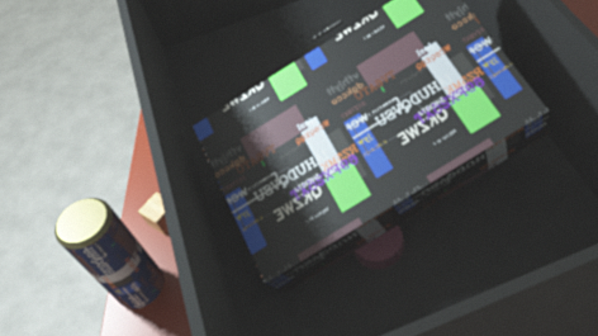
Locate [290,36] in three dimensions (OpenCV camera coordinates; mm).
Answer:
(-10, -181, 876)

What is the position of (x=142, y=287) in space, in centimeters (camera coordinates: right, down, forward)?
(-15.4, 11.8, 64.6)

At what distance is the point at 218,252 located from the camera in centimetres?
66.7

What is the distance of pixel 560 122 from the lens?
649 mm

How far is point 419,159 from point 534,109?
0.11 m

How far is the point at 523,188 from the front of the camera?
657 mm

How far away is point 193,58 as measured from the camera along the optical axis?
0.89m

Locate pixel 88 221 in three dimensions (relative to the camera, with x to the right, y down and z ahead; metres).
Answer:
(-0.186, 0.047, 0.581)

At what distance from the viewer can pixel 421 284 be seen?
0.62 metres

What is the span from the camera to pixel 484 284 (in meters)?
0.60

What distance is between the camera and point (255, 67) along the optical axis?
852mm

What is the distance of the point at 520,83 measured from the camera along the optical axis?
573mm

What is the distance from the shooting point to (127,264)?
61.4 cm
